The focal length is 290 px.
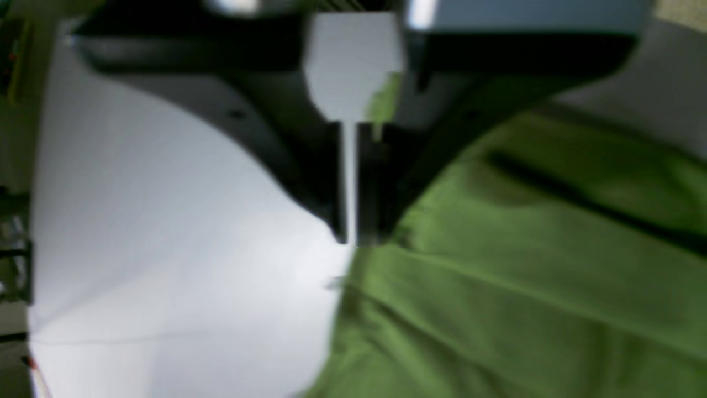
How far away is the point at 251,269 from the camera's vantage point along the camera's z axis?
0.825 ft

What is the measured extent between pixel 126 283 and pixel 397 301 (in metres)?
0.369

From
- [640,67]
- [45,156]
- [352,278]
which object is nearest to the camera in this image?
[640,67]

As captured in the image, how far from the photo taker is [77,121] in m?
0.485

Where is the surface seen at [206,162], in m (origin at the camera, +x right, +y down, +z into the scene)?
(-0.145, -0.037, 0.290)

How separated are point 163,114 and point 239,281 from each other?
8.49 inches

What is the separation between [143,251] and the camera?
353 millimetres

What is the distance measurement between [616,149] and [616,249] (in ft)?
0.139

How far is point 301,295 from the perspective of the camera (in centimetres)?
22.1

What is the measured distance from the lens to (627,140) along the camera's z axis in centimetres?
12.6

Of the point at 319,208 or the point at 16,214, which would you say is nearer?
the point at 319,208

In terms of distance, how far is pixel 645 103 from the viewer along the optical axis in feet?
0.401

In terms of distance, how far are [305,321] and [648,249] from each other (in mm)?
197

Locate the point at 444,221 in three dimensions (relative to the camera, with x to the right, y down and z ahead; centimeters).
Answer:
(5.0, 1.3, 16.6)

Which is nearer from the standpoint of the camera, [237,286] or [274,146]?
[274,146]

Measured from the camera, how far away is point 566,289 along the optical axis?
13.6cm

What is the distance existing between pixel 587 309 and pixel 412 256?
0.268ft

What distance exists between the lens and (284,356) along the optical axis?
228 mm

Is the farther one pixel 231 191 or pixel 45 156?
pixel 45 156

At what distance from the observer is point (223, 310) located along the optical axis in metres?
0.269

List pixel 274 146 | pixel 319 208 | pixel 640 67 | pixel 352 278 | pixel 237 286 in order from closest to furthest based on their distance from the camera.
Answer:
pixel 274 146 < pixel 319 208 < pixel 640 67 < pixel 352 278 < pixel 237 286

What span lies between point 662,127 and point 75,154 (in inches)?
27.09

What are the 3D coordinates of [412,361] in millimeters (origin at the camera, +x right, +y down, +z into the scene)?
(34, 95, 174)
